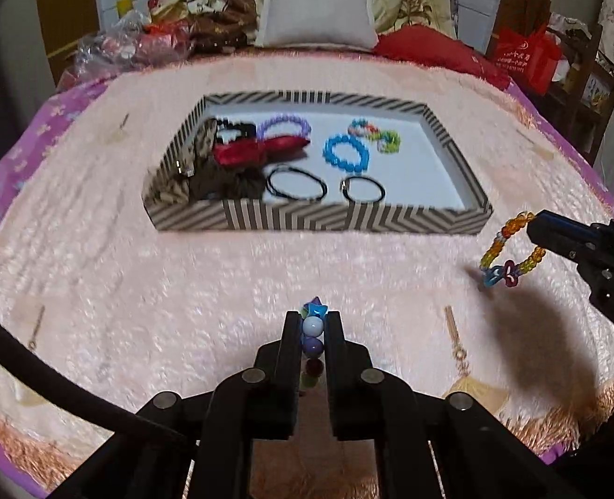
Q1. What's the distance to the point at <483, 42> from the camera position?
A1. 920 millimetres

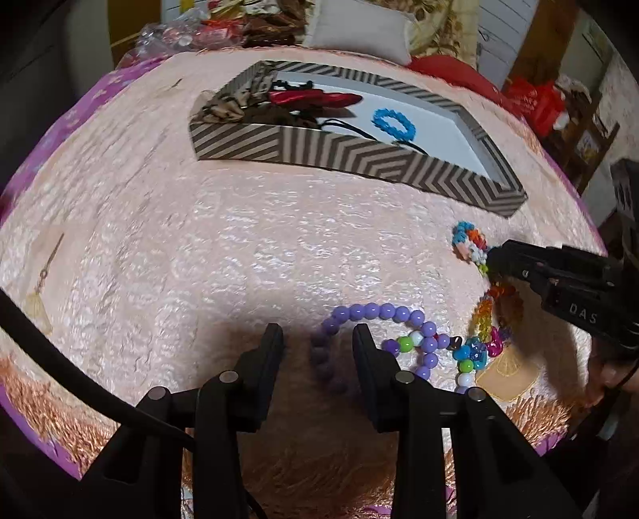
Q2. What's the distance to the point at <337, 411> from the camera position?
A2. 108 millimetres

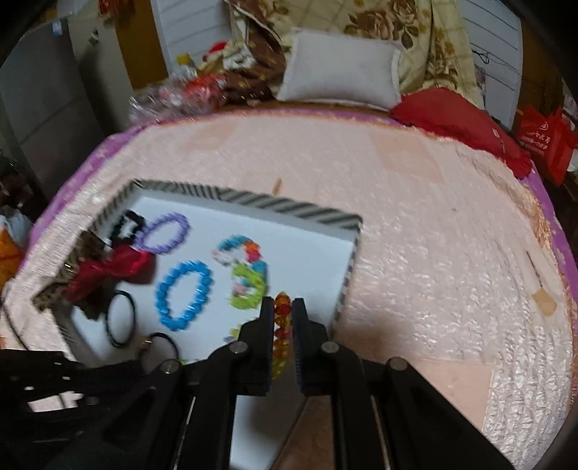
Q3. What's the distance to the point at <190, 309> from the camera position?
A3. 172 millimetres

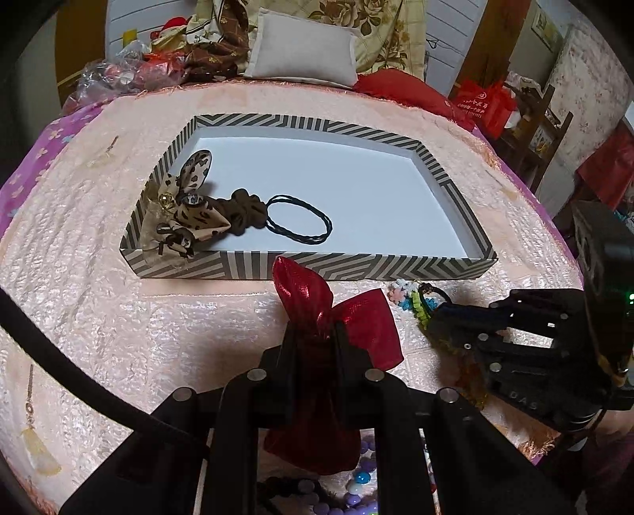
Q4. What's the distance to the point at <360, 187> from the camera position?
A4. 264 millimetres

